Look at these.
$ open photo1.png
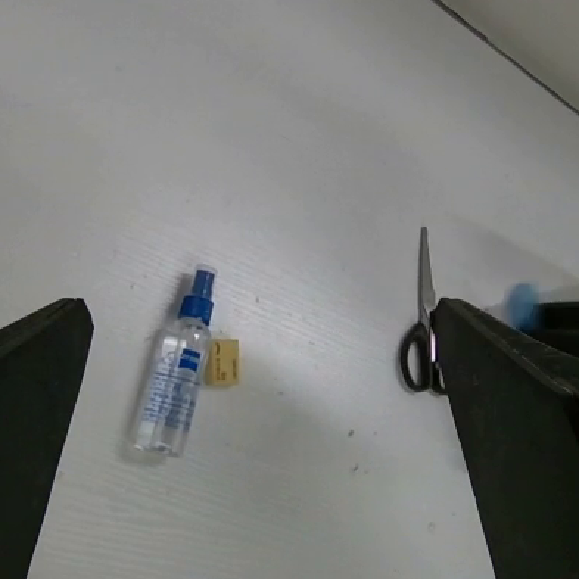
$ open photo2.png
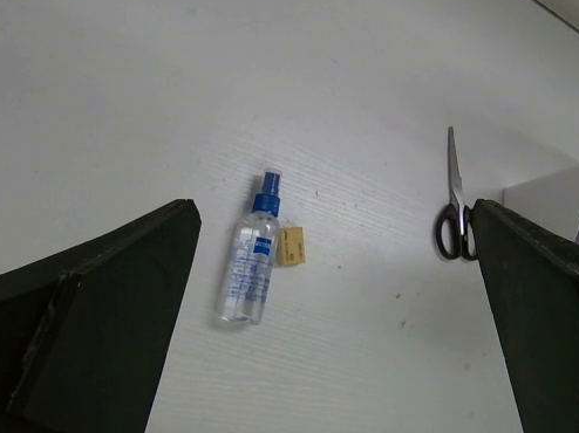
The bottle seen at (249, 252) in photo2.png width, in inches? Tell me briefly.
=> 1.4 inches wide.
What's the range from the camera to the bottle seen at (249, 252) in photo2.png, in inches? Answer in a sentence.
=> I'd say 14.4 inches.
